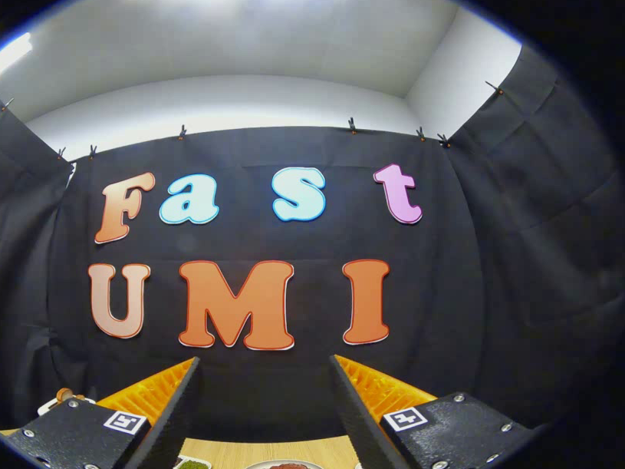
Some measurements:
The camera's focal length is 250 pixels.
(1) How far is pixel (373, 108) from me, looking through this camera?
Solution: Roughly 56.5 inches.
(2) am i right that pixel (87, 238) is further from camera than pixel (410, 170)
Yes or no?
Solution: No.
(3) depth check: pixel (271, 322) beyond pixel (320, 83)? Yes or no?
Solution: No.
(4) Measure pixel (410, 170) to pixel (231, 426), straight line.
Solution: Roughly 51.6 inches.
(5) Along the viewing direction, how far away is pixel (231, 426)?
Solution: Roughly 20.8 inches.
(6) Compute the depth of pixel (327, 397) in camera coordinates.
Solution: Roughly 24.5 inches.
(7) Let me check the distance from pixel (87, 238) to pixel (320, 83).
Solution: Roughly 68.6 inches.
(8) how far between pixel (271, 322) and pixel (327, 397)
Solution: Roughly 13.3 inches.
